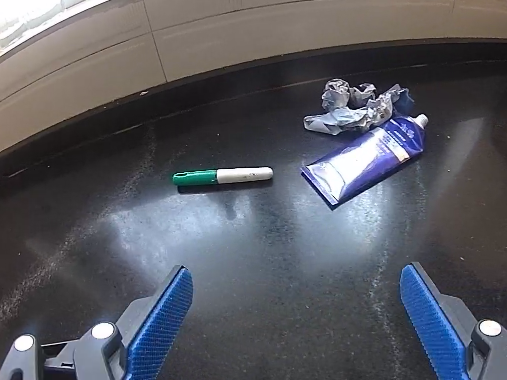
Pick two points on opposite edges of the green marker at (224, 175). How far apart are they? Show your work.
True span ≈ 10.0 cm
Opposite edges: (172, 180), (273, 172)
Span in pixels = √((273 − 172)² + (180 − 172)²) = 101 px
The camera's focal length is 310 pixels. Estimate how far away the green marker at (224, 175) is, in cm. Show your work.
Distance = focal length × true span / span in pixels = 310 × 10.0 / 101 = 30.7 cm
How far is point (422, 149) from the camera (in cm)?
30.2
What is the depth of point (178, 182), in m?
0.287
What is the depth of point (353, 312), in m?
0.210
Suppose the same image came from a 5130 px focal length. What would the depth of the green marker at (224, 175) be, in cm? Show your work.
Distance = focal length × true span / span in pixels = 5130 × 10.0 / 101 = 507.9 cm
